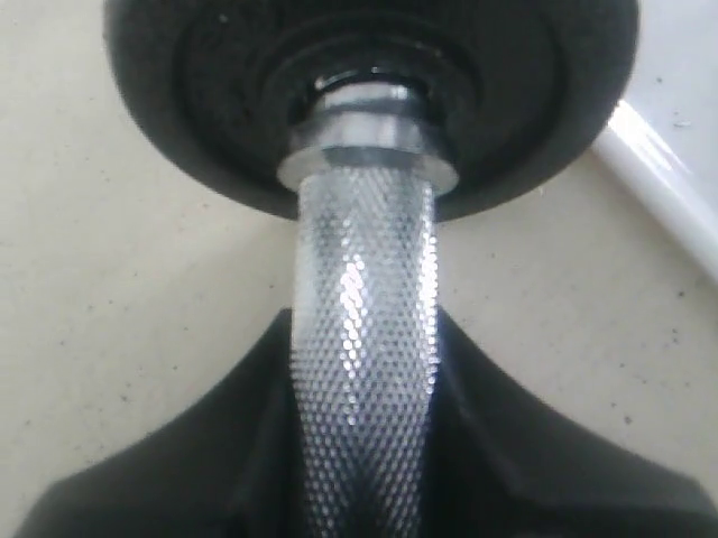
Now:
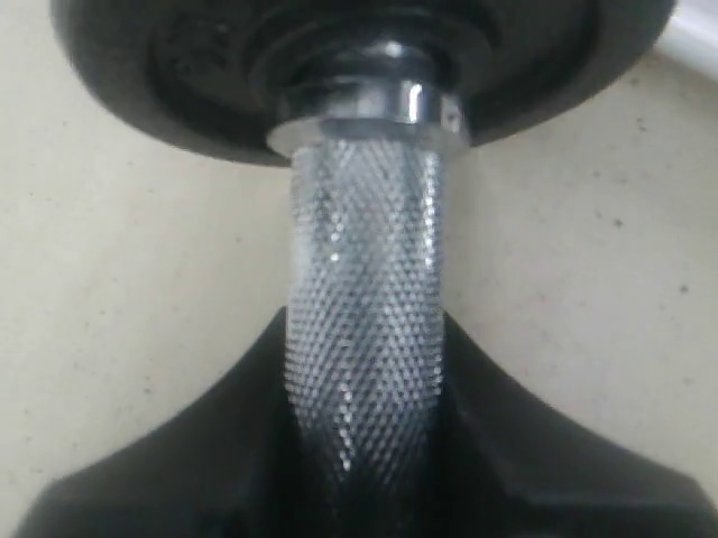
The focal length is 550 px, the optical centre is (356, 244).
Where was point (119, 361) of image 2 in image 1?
[124, 342]
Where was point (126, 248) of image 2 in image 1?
[177, 235]
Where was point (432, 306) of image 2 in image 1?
moved
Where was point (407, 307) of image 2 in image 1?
moved
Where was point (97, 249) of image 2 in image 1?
[147, 225]
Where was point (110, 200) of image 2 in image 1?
[180, 184]
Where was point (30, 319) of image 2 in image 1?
[51, 265]
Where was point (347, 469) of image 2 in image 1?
moved
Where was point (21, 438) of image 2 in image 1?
out of view
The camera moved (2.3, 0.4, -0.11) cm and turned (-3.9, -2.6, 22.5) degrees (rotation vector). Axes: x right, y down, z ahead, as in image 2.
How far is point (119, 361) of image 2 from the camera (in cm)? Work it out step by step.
Match in image 1: (124, 342)
Lens distortion: small
Corrected for the turn = (124, 342) rotated by (3.9, 2.6, -22.5) degrees = (201, 377)
Shift in x = 201 - 119 = 82 px
Pixels from centre = 201 - 356 = -155 px
Depth = (focal length * move right - pixels from centre * move ahead) / shift = (550 * 2.3 - (-155) * (-0.11)) / 82 = (1265 - 17.05) / 82 = 1247.95 / 82 = 15.2 cm
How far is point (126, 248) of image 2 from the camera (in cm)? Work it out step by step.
Match in image 1: (177, 235)
Lens distortion: small
Corrected for the turn = (177, 235) rotated by (3.9, 2.6, -22.5) degrees = (207, 262)
Shift in x = 207 - 126 = 81 px
Pixels from centre = 207 - 356 = -149 px
Depth = (focal length * move right - pixels from centre * move ahead) / shift = (550 * 2.3 - (-149) * (-0.11)) / 81 = (1265 - 16.39) / 81 = 1248.61 / 81 = 15.4 cm
